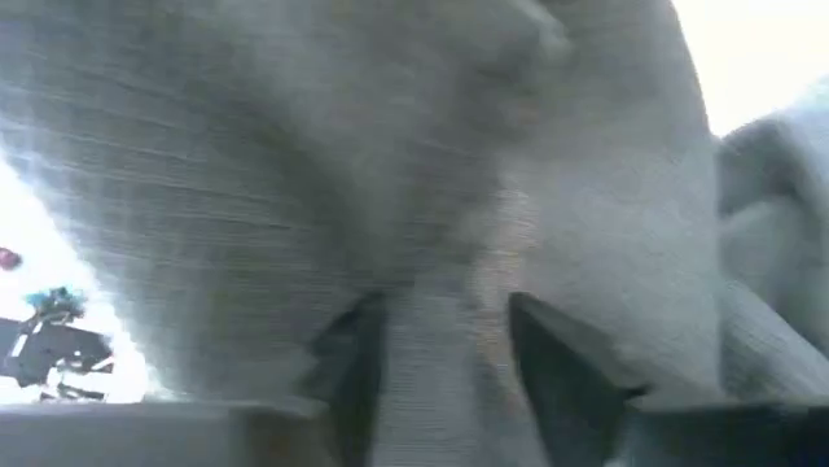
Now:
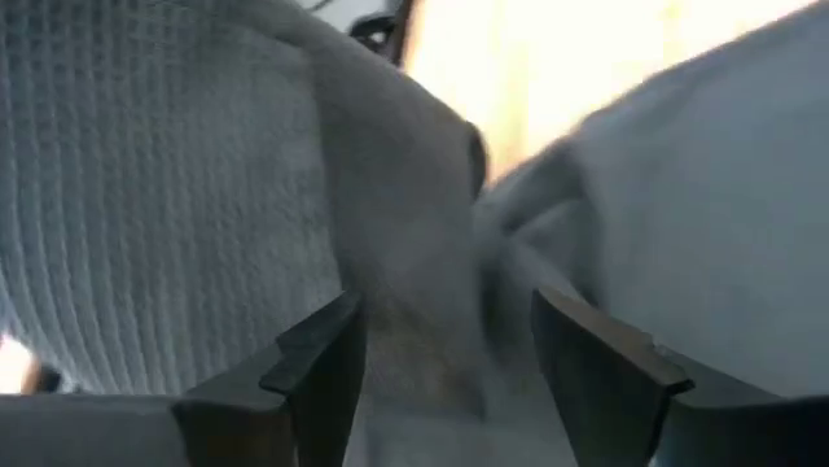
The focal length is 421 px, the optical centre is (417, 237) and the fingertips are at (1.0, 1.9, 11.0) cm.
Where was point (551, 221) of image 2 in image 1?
[745, 227]
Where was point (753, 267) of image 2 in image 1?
out of view
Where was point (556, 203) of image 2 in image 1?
[754, 200]
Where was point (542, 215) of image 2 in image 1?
[740, 214]
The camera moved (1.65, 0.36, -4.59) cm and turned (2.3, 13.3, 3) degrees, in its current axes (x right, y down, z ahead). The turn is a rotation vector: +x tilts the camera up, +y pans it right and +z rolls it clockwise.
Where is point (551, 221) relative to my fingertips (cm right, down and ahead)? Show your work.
In image 1: (745, 227)
Lens distortion: small
Corrected for the turn = (745, 227) rotated by (-2.3, -13.3, -3) degrees = (609, 232)
Disparity in x = 609 - 551 = 58 px
Pixels from centre = 609 - 417 = 192 px
Depth = (focal length * move right - pixels from centre * move ahead) / disparity = (421 * 1.65 - 192 * (-4.59)) / 58 = (694.65 - (-881.28)) / 58 = 1575.93 / 58 = 27.2 cm
Right of the camera = (x - centre x) * depth / focal length = (551 - 417) * 27.2 / 421 = 8.7 cm
Down from the camera = (y - centre y) * depth / focal length = (221 - 237) * 27.2 / 421 = -1.0 cm
Offset = (right, down, depth) - fingertips = (8.7, -1.0, 27.2) - (1.0, 1.9, 11.0) = (7.7, -2.9, 16.2) cm
Would the fingertips close on that exact spot? no
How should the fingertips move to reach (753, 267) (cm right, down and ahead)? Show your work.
In image 1: out of view, so can't triangulate
Depth by eye: about 20.7 cm
Right of the camera: about 16.7 cm
Down from the camera: about 1.5 cm
Offset = (right, down, depth) - fingertips = (16.7, 1.5, 20.7) - (1.0, 1.9, 11.0) = (15.7, -0.4, 9.7) cm
Would the fingertips close on that exact spot? no
